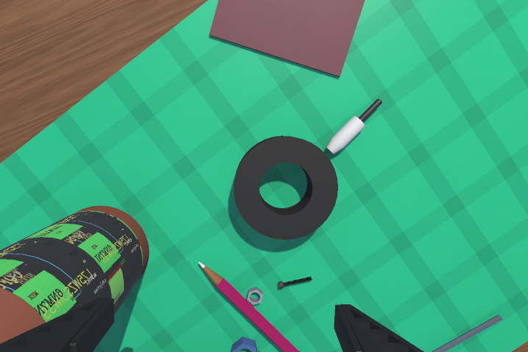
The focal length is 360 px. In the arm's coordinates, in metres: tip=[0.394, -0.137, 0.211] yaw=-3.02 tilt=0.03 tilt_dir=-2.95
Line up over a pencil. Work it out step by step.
Pencil: at (249, 311)
Spot straight below the gripper: (233, 226)
Error right in the image ≈ 0.011 m
Error up in the image ≈ -0.055 m
Image right, in the arm's axes = (cos(yaw), sin(yaw)) = (cos(-3.02), sin(-3.02)) = (-0.993, -0.121)
Image up, in the arm's axes = (-sin(yaw), cos(yaw)) = (0.121, -0.993)
Move = error right × image right + error up × image up = 0.011 × (-0.993, -0.121) + (-0.055) × (0.121, -0.993) = (-0.018, 0.053) m
Target = tip + move = (0.394, -0.137) + (-0.018, 0.053) = (0.376, -0.084) m
Distance to move = √((-0.018)² + 0.053²) = 0.056 m
Lined up already (within 0.02 m)? 0.056 ≥ 0.02, so no
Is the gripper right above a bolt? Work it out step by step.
Bolt: at (294, 281)
Spot straight below the gripper: (233, 226)
Error right in the image ≈ 0.041 m
Error up in the image ≈ -0.036 m
Image right, in the arm's axes = (cos(yaw), sin(yaw)) = (cos(-3.02), sin(-3.02)) = (-0.993, -0.121)
Image up, in the arm's axes = (-sin(yaw), cos(yaw)) = (0.121, -0.993)
Move = error right × image right + error up × image up = 0.041 × (-0.993, -0.121) + (-0.036) × (0.121, -0.993) = (-0.045, 0.031) m
Target = tip + move = (0.394, -0.137) + (-0.045, 0.031) = (0.349, -0.106) m
Distance to move = √((-0.045)² + 0.031²) = 0.055 m
Lined up (within 0.02 m)? 0.055 ≥ 0.02, so no
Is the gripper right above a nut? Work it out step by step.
Nut: at (254, 300)
Spot straight below the gripper: (233, 226)
Error right in the image ≈ 0.015 m
Error up in the image ≈ -0.050 m
Image right, in the arm's axes = (cos(yaw), sin(yaw)) = (cos(-3.02), sin(-3.02)) = (-0.993, -0.121)
Image up, in the arm's axes = (-sin(yaw), cos(yaw)) = (0.121, -0.993)
Move = error right × image right + error up × image up = 0.015 × (-0.993, -0.121) + (-0.050) × (0.121, -0.993) = (-0.021, 0.048) m
Target = tip + move = (0.394, -0.137) + (-0.021, 0.048) = (0.373, -0.089) m
Distance to move = √((-0.021)² + 0.048²) = 0.052 m
Lined up (within 0.02 m)? 0.052 ≥ 0.02, so no
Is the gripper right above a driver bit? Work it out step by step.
Driver bit: at (469, 334)
Spot straight below the gripper: (233, 226)
Error right in the image ≈ 0.163 m
Error up in the image ≈ -0.073 m
Image right, in the arm's axes = (cos(yaw), sin(yaw)) = (cos(-3.02), sin(-3.02)) = (-0.993, -0.121)
Image up, in the arm's axes = (-sin(yaw), cos(yaw)) = (0.121, -0.993)
Move = error right × image right + error up × image up = 0.163 × (-0.993, -0.121) + (-0.073) × (0.121, -0.993) = (-0.171, 0.053) m
Target = tip + move = (0.394, -0.137) + (-0.171, 0.053) = (0.223, -0.084) m
Distance to move = √((-0.171)² + 0.053²) = 0.179 m
Lined up (within 0.02 m)? 0.179 ≥ 0.02, so no
